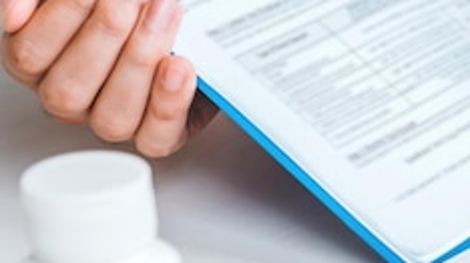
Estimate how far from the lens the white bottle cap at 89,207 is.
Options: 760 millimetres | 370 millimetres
760 millimetres
